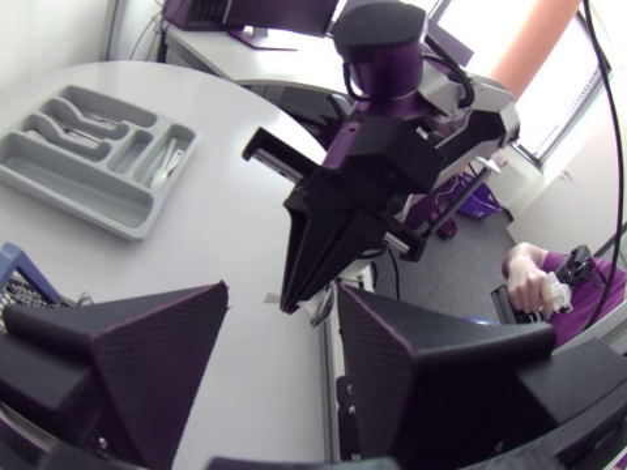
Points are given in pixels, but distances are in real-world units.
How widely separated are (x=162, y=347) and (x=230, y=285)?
1.168 ft

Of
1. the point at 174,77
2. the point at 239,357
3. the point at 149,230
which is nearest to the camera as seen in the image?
the point at 239,357

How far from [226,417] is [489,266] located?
2577 millimetres

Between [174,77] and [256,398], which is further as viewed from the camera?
[174,77]

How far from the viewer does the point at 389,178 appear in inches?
7.14

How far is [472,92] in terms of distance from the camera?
8.31 inches

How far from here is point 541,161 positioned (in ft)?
9.157

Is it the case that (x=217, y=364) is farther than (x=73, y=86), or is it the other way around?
(x=73, y=86)

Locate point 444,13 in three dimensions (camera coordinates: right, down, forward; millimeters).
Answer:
(1195, -1914, 1880)

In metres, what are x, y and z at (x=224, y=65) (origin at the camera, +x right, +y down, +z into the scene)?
(-0.305, -0.578, 0.864)

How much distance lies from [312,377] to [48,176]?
532mm

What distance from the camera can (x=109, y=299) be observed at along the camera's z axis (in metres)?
0.308

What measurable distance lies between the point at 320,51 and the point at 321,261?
5.504 feet

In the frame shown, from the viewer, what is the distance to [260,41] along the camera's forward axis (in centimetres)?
115.9

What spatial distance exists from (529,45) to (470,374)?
2.417 m

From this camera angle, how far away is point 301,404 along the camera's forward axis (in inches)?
13.52

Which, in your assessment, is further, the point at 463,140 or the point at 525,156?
the point at 525,156

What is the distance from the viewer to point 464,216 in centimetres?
263.3

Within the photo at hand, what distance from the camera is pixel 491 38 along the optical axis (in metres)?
1.918

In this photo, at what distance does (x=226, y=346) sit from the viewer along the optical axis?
1.150 feet

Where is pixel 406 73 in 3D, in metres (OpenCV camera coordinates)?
(0.067, -0.112, 0.179)

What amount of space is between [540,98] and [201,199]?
3633 millimetres

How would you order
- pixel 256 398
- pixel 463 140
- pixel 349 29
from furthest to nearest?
pixel 256 398, pixel 463 140, pixel 349 29
